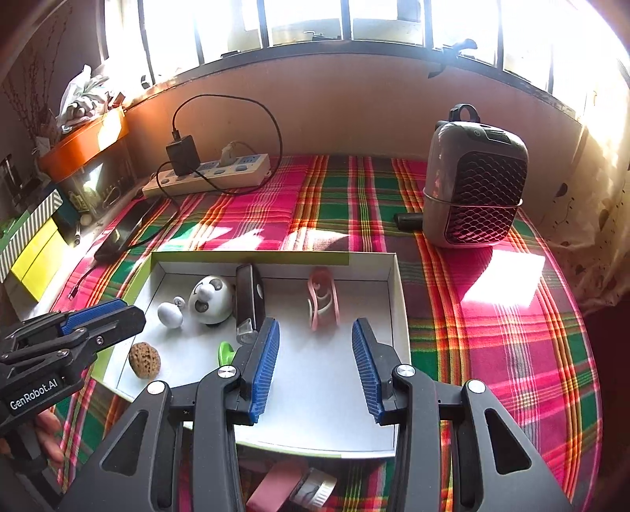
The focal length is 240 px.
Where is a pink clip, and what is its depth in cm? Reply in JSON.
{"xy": [322, 290], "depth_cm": 18.9}
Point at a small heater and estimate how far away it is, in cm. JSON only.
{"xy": [477, 164], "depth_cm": 15.6}
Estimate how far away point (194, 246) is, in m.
0.266
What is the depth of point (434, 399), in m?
0.060
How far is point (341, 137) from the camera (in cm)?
39.4
